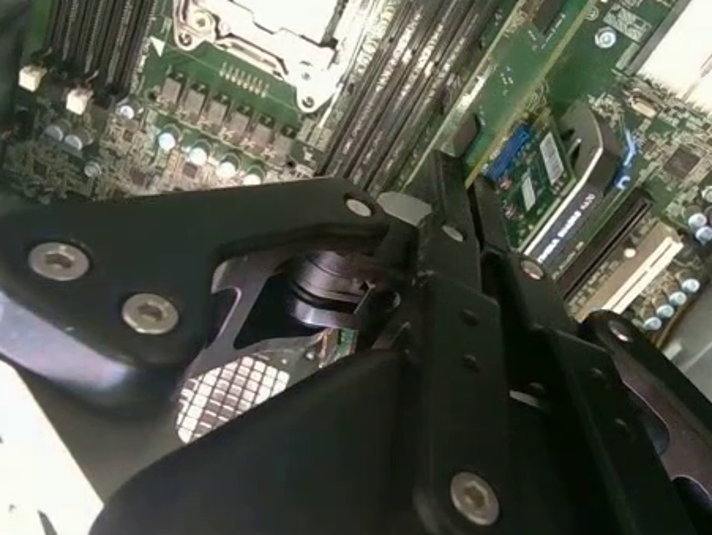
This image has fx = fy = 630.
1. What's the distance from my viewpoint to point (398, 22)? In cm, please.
23.9 centimeters
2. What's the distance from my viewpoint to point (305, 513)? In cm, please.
6.6 centimeters
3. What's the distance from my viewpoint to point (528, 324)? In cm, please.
11.1 centimeters
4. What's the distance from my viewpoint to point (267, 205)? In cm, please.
10.6 centimeters
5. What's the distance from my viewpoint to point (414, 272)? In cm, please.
11.8 centimeters
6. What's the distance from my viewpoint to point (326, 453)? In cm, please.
7.4 centimeters
